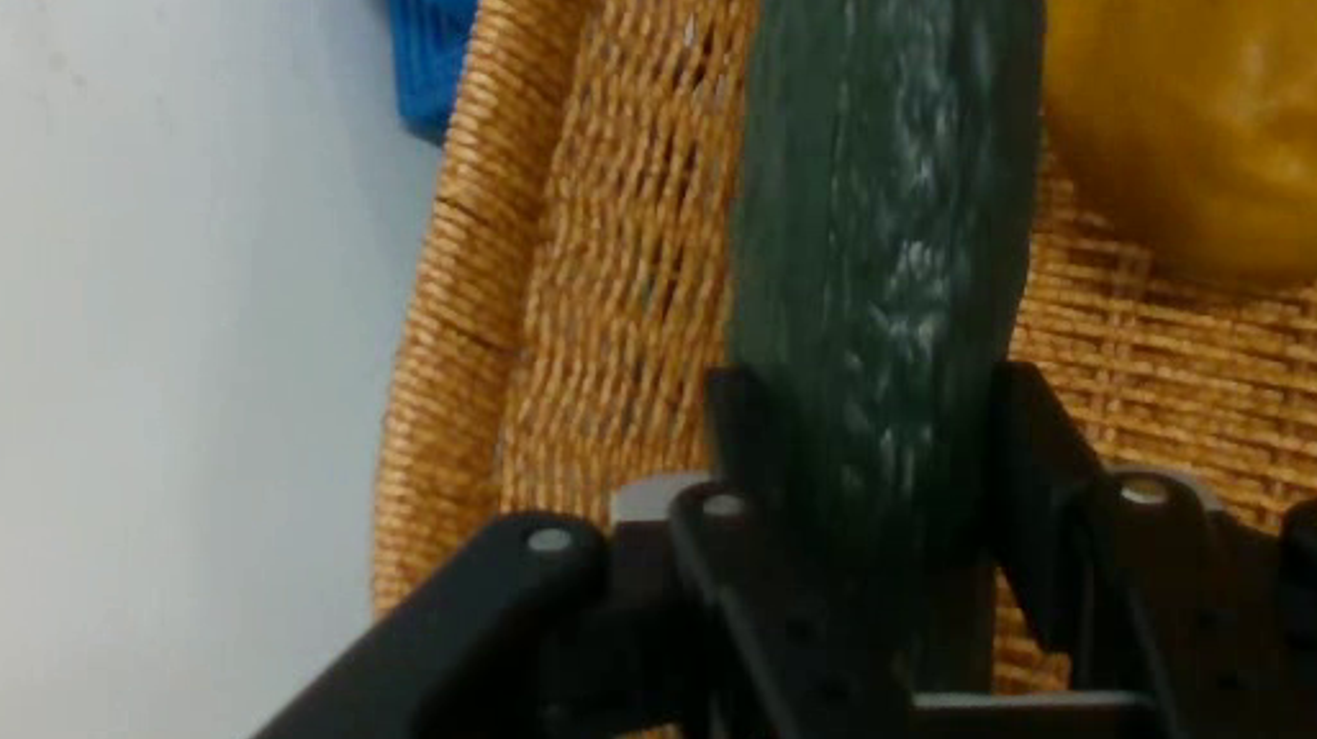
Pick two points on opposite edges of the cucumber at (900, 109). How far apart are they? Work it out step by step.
Actual size ≈ 3.5 cm
Opposite edges: (749, 93), (1037, 124)
Size in pixels = √((1037 − 749)² + (124 − 93)²) = 290 px
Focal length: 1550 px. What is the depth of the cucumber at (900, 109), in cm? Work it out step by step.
Depth = focal length × actual size / size in pixels = 1550 × 3.5 / 290 = 18.7 cm
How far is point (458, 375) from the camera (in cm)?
27.0
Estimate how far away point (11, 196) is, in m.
0.377
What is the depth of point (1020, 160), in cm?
18.2
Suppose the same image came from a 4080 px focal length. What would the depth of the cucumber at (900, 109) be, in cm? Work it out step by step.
Depth = focal length × actual size / size in pixels = 4080 × 3.5 / 290 = 49.2 cm
